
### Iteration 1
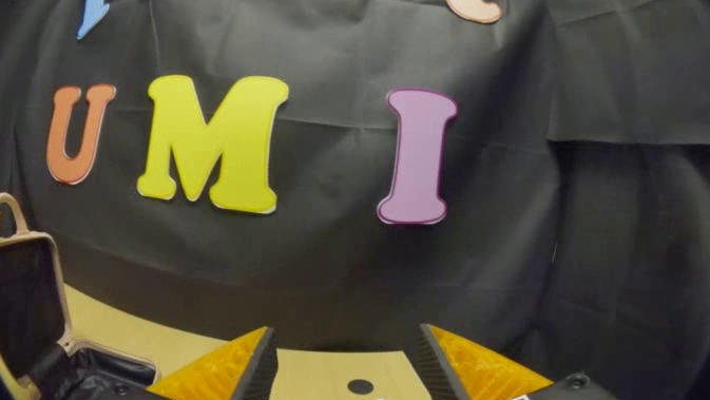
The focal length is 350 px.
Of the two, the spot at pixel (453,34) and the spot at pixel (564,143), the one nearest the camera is the spot at pixel (453,34).
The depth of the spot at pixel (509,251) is 0.841 m.
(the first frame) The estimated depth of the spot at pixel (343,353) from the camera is 0.802 m.

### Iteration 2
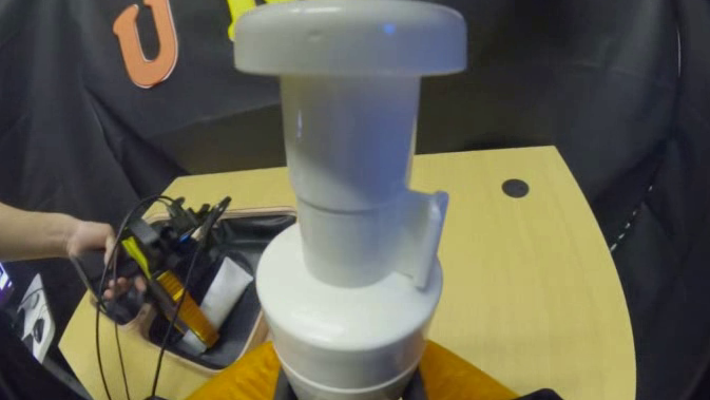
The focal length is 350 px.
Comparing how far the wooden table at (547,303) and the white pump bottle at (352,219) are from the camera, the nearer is the white pump bottle.
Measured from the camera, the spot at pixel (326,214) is 0.067 m away.

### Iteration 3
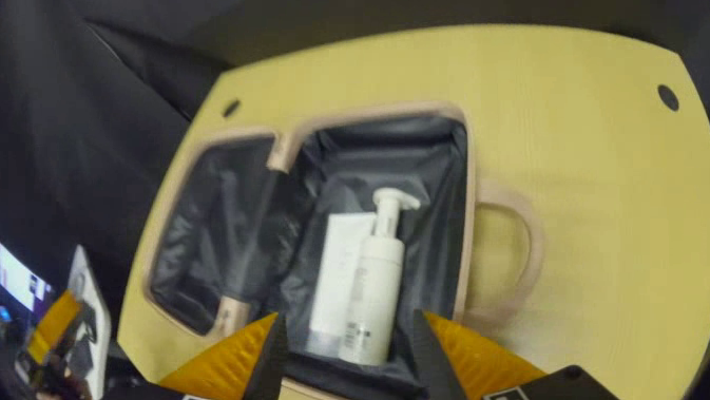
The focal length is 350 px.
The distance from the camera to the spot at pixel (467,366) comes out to 0.102 m.
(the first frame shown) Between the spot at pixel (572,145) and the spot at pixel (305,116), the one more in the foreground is the spot at pixel (305,116).

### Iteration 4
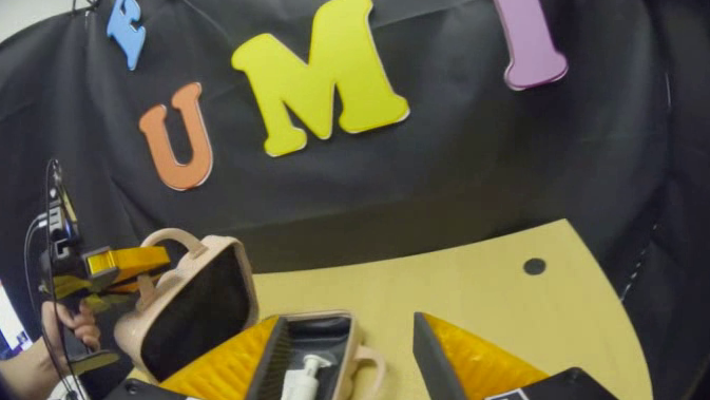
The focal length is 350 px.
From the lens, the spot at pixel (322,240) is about 0.926 m away.
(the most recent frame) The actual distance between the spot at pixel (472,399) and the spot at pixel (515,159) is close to 0.697 m.
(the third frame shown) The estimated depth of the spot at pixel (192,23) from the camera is 0.506 m.
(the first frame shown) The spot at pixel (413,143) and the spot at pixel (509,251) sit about 0.419 m from each other.
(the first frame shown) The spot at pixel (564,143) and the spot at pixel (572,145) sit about 0.029 m from each other.
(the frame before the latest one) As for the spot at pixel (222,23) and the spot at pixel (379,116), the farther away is the spot at pixel (222,23).
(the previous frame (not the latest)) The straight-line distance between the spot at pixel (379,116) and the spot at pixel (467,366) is 0.359 m.
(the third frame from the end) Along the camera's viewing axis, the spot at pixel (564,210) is 0.554 m out.
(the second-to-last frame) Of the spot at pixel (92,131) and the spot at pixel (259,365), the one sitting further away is the spot at pixel (92,131).
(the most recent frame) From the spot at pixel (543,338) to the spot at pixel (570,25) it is 0.695 m.
